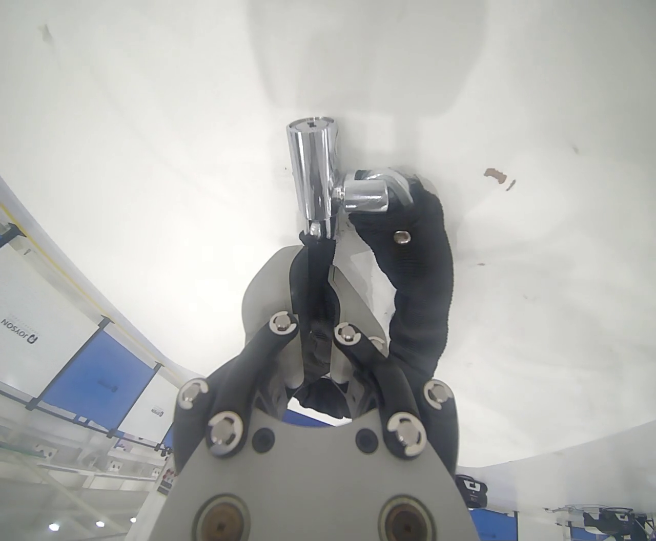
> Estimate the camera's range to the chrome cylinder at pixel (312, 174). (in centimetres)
About 9.0 cm.
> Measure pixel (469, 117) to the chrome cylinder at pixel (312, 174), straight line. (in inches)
They're about 2.3 in apart.
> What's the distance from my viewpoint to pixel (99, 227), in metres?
Approximately 0.210 m.
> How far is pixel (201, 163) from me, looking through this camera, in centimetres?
The depth is 13.1 cm.
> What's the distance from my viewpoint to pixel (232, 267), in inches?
Around 7.5 in.
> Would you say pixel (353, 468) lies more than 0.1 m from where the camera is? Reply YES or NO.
NO.
